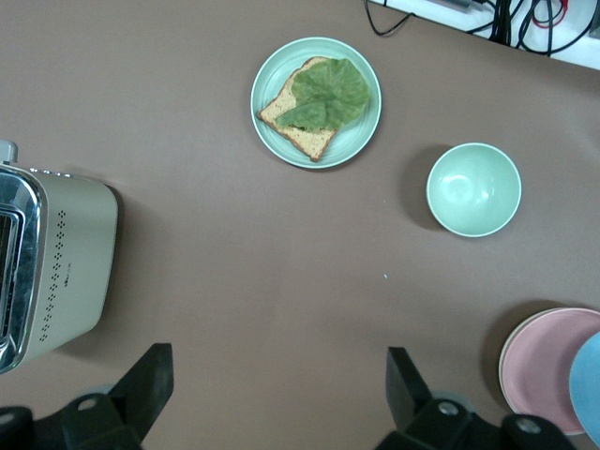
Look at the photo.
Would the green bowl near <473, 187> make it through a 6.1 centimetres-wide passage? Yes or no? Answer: No
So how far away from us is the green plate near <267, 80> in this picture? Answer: 56.4 centimetres
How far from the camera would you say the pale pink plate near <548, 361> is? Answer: 54.7 centimetres
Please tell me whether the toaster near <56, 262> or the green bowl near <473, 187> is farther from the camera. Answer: The green bowl
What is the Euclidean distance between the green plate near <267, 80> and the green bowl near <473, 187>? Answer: 35.9 centimetres
